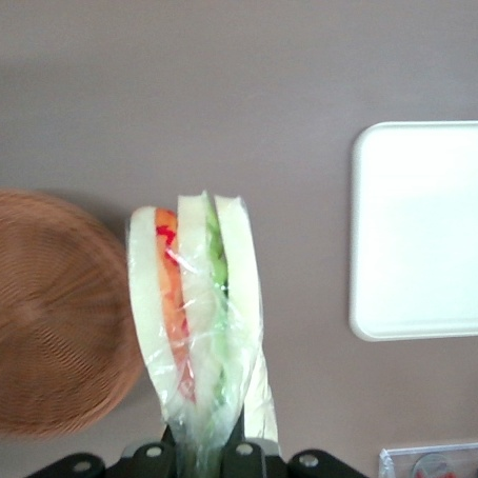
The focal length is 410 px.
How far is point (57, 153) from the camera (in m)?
0.46
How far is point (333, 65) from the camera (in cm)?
45.3
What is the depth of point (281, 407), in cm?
54.3
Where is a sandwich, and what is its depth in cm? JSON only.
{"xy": [197, 316], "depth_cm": 13.4}
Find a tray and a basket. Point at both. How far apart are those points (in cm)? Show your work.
Tray: at (477, 226), depth ≈ 49.8 cm
Basket: at (24, 311), depth ≈ 48.6 cm
Difference in the image plane ≈ 55.7 cm
Depth difference = 49.8 − 48.6 = 1.2 cm
Total distance = √(difference in the image plane² + depth difference²) = √(55.7² + 1.2²) = 55.7 cm
